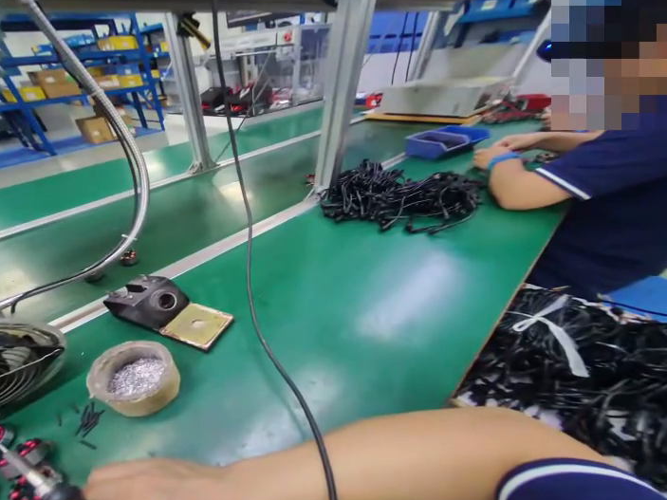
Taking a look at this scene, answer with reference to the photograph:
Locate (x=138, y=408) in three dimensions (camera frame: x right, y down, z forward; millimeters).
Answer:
(-177, 200, 232)

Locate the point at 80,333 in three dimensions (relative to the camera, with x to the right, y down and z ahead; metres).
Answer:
(-0.333, 0.150, 0.318)

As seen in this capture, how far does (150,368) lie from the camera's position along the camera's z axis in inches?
11.53

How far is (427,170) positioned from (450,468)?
1.041 meters

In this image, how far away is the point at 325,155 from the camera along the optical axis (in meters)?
0.689

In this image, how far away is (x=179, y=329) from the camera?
1.130ft

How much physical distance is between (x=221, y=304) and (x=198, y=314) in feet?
0.143

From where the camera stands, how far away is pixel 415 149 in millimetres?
1065

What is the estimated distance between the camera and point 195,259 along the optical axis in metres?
0.489

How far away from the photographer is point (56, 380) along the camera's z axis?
255 millimetres

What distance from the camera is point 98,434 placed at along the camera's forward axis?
8.94 inches

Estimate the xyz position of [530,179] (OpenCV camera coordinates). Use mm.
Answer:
(343, -169, 737)

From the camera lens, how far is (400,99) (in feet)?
5.116

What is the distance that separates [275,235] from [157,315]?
0.318 m

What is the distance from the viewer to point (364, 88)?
2091 mm
